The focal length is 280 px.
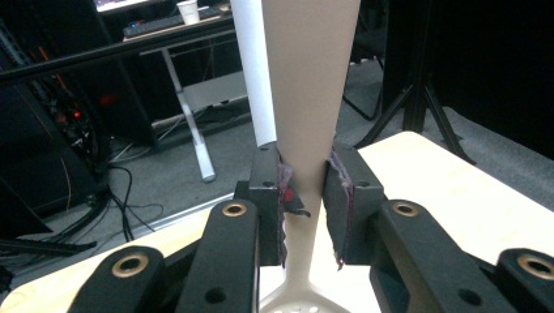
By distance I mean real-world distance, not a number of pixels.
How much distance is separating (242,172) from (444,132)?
104.5 centimetres

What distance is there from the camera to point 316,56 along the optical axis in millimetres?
68

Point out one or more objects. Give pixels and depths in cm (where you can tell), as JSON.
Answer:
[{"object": "beige spatula", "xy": [307, 118], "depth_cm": 8.1}, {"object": "pole", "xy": [255, 72]}]

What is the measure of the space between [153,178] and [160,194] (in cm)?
16.9

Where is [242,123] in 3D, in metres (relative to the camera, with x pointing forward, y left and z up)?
(1.951, 0.238, 0.231)

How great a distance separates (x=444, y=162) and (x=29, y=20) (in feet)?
6.25

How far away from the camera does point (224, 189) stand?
144.3cm

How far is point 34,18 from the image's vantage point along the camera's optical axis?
1417mm

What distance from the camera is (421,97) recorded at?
4.763ft

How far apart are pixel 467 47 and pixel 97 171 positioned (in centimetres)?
197.6

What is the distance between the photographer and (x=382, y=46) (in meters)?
1.71

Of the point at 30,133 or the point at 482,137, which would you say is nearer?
the point at 30,133

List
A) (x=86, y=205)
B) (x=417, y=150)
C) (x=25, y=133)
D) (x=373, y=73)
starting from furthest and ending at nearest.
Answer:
(x=373, y=73) > (x=86, y=205) > (x=25, y=133) > (x=417, y=150)

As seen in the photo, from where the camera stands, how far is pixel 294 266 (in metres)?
0.14

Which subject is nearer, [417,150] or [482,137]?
[417,150]

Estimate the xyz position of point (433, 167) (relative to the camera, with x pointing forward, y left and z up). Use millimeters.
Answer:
(527, -291, -20)

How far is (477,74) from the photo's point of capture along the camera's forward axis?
4.487 feet

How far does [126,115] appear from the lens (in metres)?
1.75
